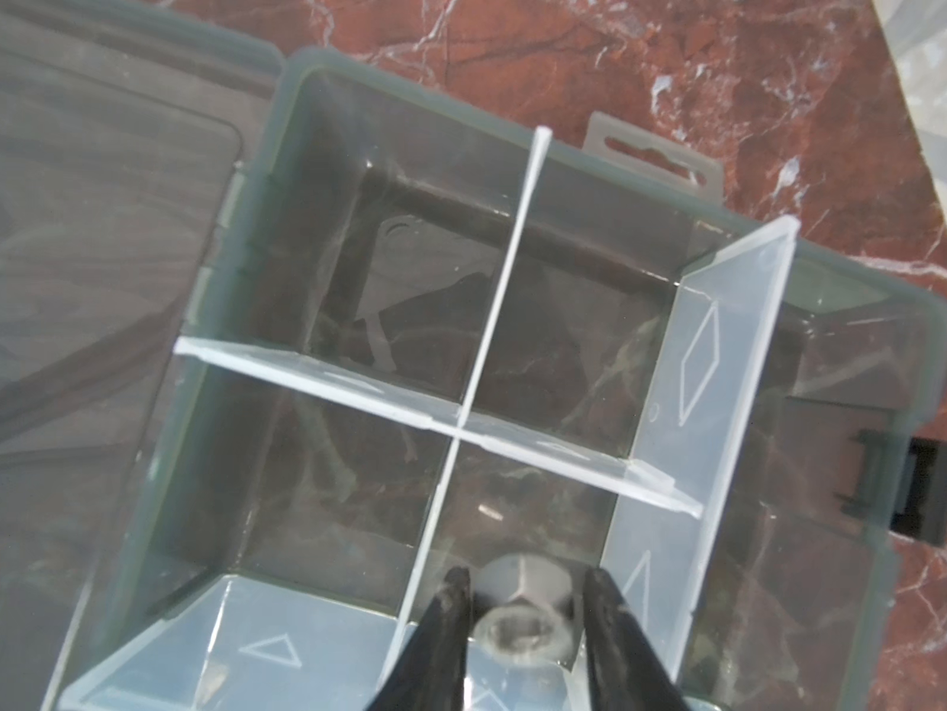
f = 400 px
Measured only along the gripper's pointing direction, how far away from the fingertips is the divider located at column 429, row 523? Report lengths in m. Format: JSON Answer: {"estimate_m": 0.045}
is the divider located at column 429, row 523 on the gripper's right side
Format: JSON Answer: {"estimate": false}
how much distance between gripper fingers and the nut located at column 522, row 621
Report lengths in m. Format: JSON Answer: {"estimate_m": 0.007}
